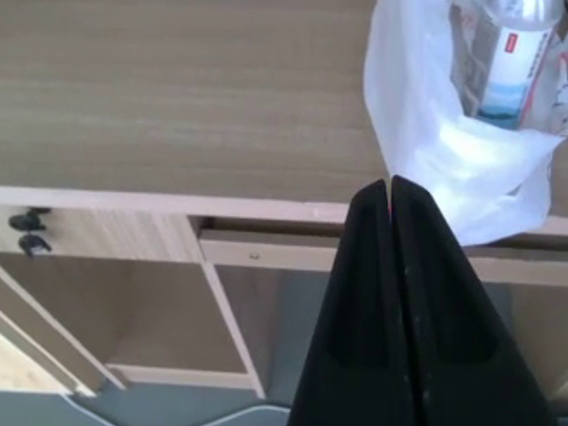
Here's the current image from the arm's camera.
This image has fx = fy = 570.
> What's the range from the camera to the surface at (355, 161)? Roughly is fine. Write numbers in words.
Fifty-one centimetres.
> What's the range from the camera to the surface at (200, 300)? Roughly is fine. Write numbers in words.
One hundred eleven centimetres.
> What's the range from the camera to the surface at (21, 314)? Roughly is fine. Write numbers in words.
Eighty-five centimetres.
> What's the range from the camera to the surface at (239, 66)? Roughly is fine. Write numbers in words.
Fifty-nine centimetres.
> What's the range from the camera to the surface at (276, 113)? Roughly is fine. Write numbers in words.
Fifty-five centimetres.
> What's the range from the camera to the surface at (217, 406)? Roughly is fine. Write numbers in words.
One hundred thirteen centimetres.
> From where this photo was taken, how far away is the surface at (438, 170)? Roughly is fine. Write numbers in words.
Thirty-nine centimetres.
